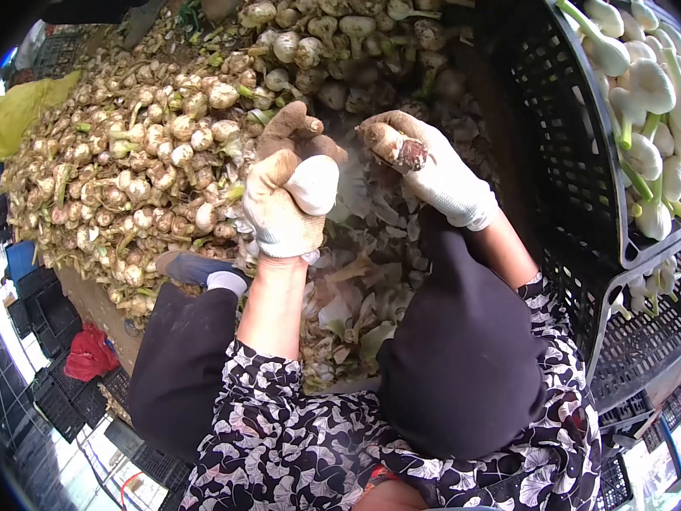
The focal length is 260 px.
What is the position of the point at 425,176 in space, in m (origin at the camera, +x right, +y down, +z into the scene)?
(0.069, -0.065, 0.199)

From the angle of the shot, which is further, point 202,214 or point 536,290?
point 202,214

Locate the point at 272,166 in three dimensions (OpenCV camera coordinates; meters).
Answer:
(-0.055, -0.072, 0.199)

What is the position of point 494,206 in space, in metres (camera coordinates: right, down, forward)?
(0.140, -0.046, 0.209)

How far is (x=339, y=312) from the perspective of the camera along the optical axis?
1.690 feet

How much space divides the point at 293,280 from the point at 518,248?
23.2 centimetres

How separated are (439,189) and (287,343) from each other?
221 millimetres

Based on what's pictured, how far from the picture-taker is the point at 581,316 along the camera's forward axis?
0.721ft

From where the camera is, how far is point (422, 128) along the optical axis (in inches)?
8.12

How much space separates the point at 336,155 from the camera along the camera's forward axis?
0.231 m

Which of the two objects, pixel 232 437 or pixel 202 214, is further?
pixel 202 214

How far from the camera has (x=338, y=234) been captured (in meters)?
0.525

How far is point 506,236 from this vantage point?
0.214m

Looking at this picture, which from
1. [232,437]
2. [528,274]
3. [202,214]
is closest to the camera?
[232,437]

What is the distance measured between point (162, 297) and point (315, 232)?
1.124 ft

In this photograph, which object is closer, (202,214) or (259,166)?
(259,166)

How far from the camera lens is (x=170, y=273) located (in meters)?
0.516

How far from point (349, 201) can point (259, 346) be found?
0.953 ft

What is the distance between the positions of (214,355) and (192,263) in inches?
10.35

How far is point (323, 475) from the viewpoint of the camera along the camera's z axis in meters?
0.156

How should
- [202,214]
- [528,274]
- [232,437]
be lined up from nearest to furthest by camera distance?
[232,437]
[528,274]
[202,214]

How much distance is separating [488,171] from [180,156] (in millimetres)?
569

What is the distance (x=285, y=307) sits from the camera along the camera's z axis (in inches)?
10.29
